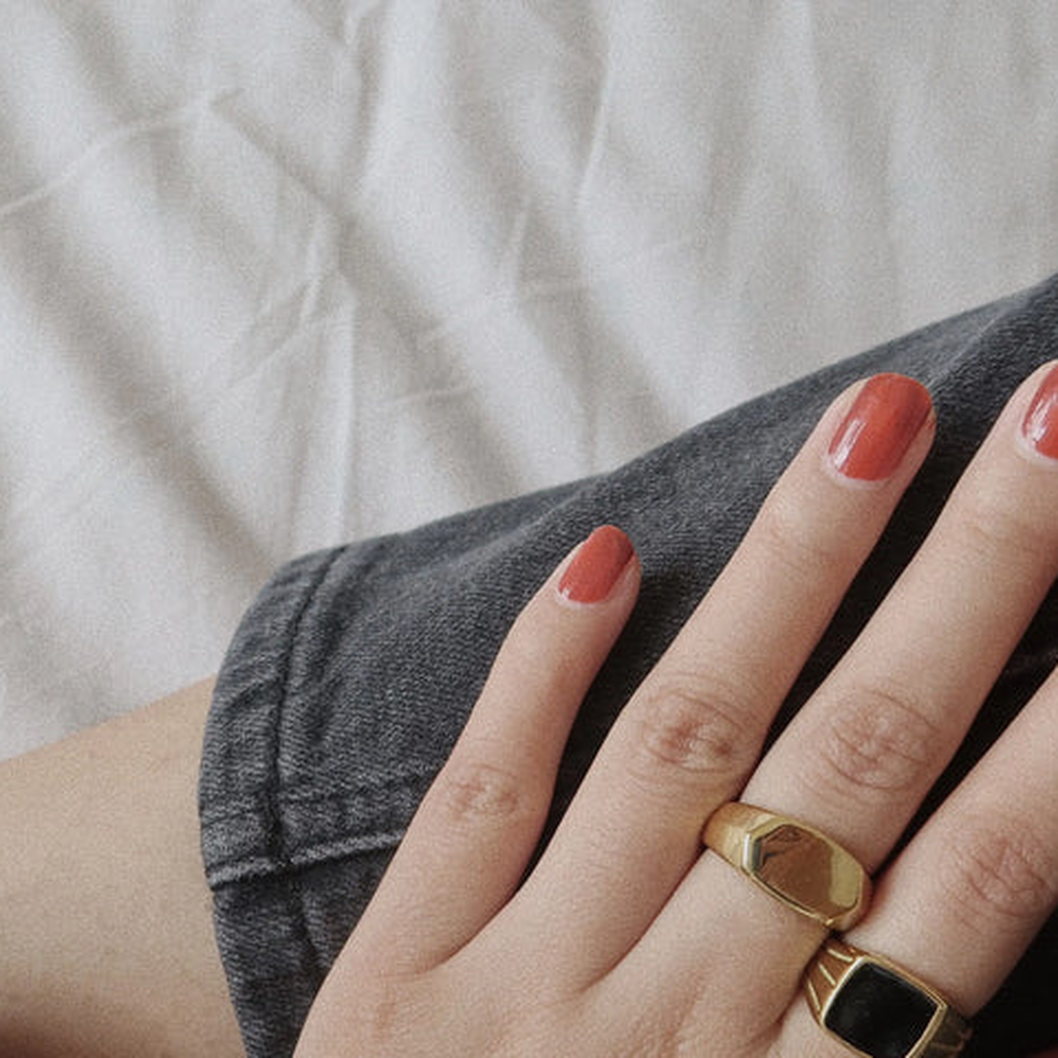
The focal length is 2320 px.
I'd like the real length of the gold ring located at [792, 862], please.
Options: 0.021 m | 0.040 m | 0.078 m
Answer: 0.021 m
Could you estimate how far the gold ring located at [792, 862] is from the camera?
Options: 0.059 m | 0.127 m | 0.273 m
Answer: 0.273 m
